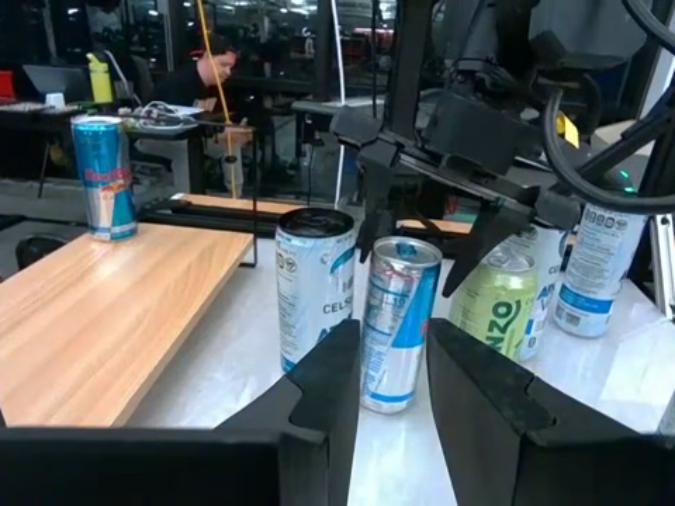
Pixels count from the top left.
Input: With left and right reversed by mistake, which of the green can seen at (x=492, y=301) or the silver can seen at (x=314, y=232) would be picked as 'the one on the right'?
[a] the green can
[b] the silver can
Output: [b]
Input: Would you need to subtract from the green can seen at (x=492, y=301)'s x-coordinate to reach the centre's x?
[a] yes
[b] no
Output: [a]
